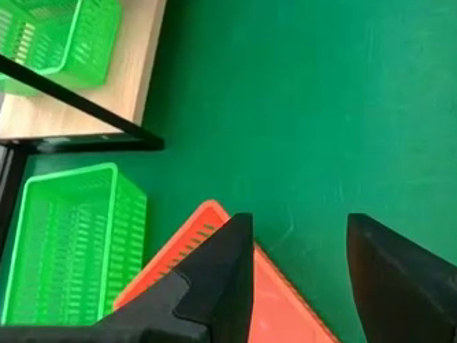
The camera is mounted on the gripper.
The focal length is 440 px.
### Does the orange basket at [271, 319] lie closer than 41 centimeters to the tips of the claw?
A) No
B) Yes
B) Yes

